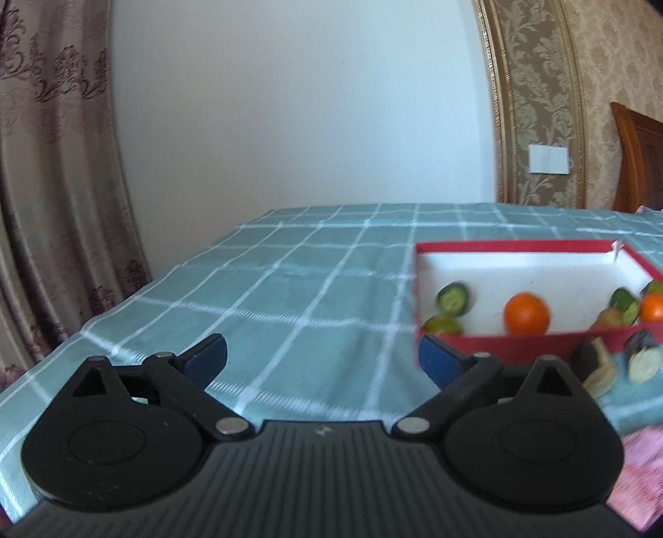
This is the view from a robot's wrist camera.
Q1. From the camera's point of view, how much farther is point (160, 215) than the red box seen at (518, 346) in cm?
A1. Roughly 77.7 centimetres farther from the camera.

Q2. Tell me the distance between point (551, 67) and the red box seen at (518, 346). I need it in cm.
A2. roughly 100.2 centimetres

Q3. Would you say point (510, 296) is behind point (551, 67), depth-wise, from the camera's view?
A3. no

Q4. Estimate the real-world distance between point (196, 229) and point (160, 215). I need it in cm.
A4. I'd say 14.7 centimetres.

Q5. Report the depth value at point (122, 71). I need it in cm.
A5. Maybe 76.3 centimetres.

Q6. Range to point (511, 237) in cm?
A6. It's 43.6 centimetres away.

